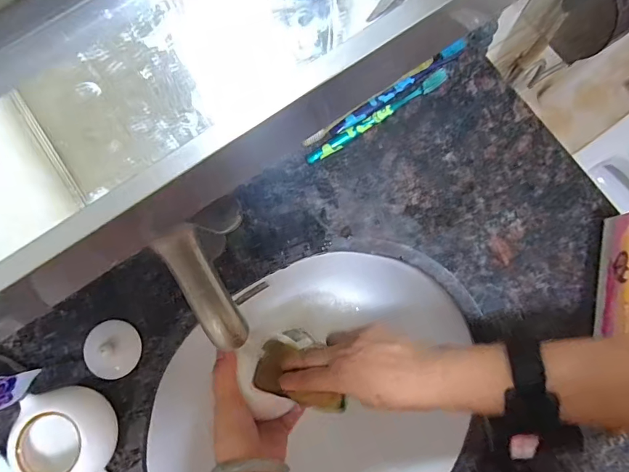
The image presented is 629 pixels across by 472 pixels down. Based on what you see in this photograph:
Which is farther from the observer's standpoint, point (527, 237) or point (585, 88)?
point (585, 88)

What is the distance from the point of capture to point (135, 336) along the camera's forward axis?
0.432 meters

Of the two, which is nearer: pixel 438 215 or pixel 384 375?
pixel 384 375

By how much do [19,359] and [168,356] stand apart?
0.149 m

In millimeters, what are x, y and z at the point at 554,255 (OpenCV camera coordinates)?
(259, 22, 450)

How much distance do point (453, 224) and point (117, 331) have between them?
372 mm

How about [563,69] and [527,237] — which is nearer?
[527,237]

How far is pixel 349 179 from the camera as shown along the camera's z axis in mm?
464

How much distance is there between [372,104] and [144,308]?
1.093 feet

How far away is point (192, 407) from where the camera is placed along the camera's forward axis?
48.4cm

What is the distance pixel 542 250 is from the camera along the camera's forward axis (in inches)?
17.80

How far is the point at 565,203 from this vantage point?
458 millimetres

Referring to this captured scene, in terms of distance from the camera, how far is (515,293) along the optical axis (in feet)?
1.448

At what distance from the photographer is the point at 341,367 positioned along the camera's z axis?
35.9 centimetres

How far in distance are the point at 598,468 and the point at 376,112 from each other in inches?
16.84

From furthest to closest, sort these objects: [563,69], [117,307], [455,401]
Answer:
[563,69]
[117,307]
[455,401]

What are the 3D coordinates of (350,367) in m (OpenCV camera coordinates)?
(0.031, 0.113, 0.358)

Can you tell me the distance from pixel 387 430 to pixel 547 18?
26.04 inches

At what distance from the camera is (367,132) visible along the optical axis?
471 millimetres

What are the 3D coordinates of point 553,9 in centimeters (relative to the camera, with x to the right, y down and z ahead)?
(36.8, -34.9, 64.2)

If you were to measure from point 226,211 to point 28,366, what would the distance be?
0.841 ft

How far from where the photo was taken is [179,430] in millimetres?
469

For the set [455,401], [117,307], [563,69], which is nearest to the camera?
[455,401]
